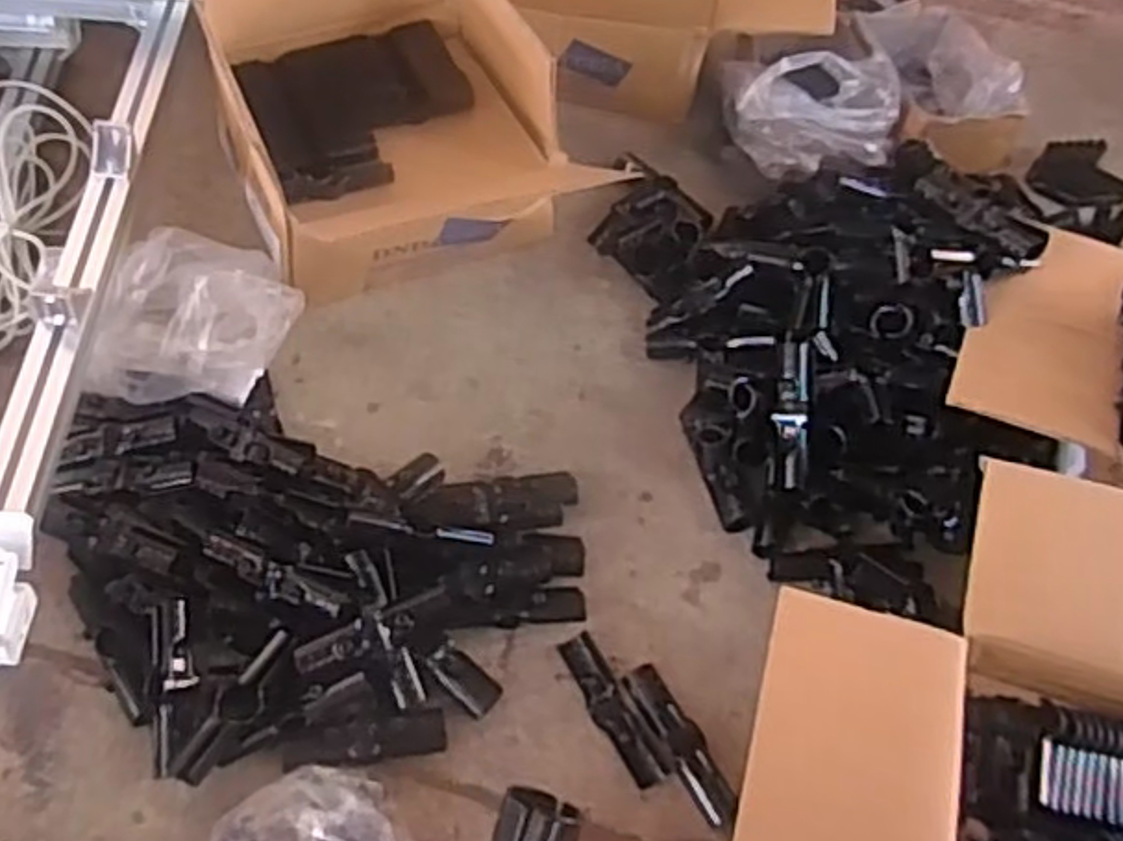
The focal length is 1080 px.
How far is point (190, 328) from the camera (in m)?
0.973
